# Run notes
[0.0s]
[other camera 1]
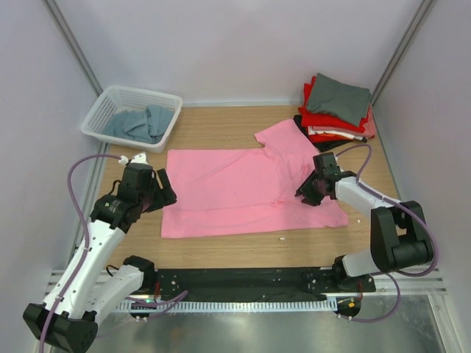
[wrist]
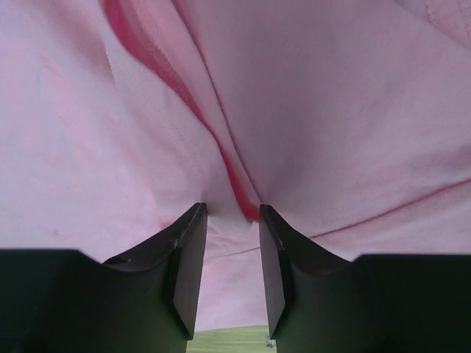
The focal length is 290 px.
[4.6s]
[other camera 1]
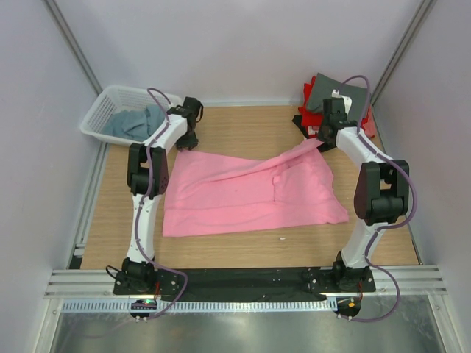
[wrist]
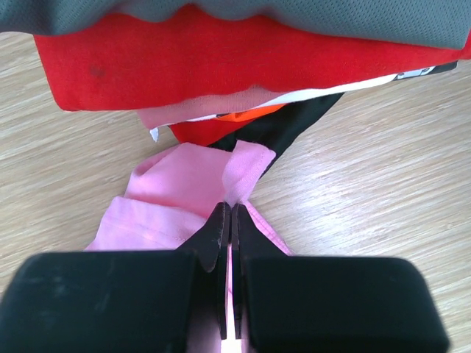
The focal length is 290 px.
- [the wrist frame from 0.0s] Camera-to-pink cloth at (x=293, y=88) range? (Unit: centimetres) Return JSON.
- {"result_cm": 12.2}
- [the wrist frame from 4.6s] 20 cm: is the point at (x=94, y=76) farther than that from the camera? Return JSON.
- {"result": false}
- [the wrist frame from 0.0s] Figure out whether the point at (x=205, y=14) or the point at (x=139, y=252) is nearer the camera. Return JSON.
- {"result": "point at (x=139, y=252)"}
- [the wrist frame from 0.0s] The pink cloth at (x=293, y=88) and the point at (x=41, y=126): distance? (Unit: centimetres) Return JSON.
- {"result_cm": 18.2}
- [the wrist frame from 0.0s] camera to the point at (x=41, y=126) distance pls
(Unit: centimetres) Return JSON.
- {"result_cm": 20.3}
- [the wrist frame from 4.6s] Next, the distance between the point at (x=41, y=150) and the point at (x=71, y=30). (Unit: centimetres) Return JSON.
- {"result_cm": 17.0}
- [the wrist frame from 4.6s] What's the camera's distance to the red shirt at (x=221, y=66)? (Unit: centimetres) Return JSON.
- {"result_cm": 12.9}
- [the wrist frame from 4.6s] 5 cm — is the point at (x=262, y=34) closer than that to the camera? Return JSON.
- {"result": false}
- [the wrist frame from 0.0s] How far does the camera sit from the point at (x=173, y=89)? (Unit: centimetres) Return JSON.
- {"result_cm": 13.6}
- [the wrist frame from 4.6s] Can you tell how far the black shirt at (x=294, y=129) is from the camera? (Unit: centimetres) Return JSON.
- {"result_cm": 22.2}
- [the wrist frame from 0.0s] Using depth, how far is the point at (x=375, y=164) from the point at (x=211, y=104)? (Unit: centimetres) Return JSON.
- {"result_cm": 7.9}
